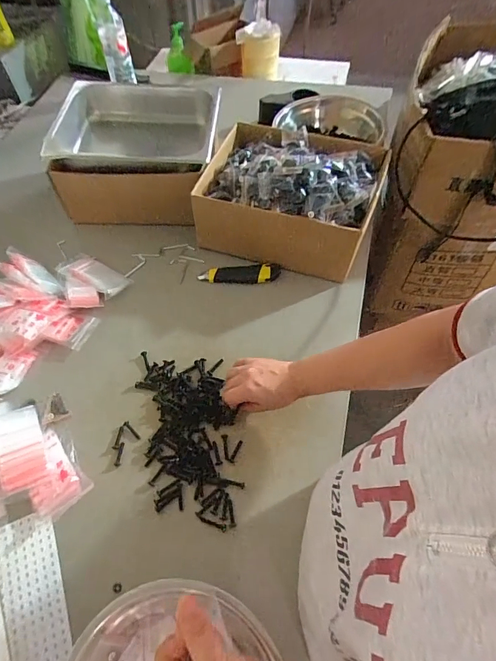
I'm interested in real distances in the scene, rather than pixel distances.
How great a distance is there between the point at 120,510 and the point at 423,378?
1.457 ft

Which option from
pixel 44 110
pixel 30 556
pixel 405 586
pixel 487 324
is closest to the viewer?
pixel 405 586

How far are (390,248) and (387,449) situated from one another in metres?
0.721

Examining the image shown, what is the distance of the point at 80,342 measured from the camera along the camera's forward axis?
665 mm

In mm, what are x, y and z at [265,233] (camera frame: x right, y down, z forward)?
(29, -177, 721)

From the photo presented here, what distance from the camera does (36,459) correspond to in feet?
1.741

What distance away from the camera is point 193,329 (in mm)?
701

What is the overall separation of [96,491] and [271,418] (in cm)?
28.3

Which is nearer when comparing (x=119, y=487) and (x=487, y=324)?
(x=487, y=324)

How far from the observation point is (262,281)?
0.751 metres

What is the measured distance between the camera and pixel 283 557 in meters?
0.486

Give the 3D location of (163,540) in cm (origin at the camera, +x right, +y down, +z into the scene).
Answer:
(-11.7, 29.1, 49.1)

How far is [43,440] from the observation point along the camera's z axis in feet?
1.839

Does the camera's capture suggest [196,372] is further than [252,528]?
Yes

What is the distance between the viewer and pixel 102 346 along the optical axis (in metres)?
0.662

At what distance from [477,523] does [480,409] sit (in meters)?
0.069

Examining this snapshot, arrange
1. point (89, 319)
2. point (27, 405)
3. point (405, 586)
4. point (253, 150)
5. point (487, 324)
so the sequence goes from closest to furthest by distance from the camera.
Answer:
point (405, 586)
point (487, 324)
point (27, 405)
point (89, 319)
point (253, 150)

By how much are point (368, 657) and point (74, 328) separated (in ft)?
2.084

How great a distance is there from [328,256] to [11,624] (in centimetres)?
74.6

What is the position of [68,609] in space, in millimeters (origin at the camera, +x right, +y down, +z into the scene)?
(-235, 366, 449)

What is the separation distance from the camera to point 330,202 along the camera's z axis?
25.96 inches

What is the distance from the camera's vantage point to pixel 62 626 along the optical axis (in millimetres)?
439

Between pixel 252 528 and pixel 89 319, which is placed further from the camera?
pixel 89 319
